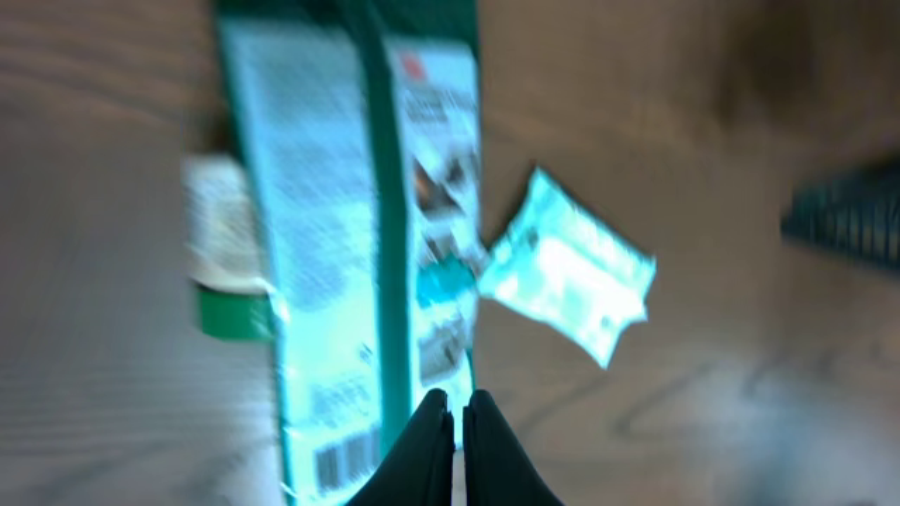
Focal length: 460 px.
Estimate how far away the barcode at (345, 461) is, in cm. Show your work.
True size ≈ 3.4 cm
Edge pixels: (317, 474), (379, 447)
Size in the image = √((379 − 317)² + (474 − 447)²) = 68 px
Distance = focal length × true size / size in the image = 460 × 3.4 / 68 = 23.0 cm
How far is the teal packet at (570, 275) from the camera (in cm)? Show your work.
True size ≈ 8.2 cm
Edge pixels: (543, 321), (602, 224)
Size in the image = √((602 − 543)² + (321 − 224)²) = 114 px
Distance = focal length × true size / size in the image = 460 × 8.2 / 114 = 33.1 cm
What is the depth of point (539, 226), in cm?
31.2
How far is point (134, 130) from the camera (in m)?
0.23
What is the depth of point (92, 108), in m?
0.22
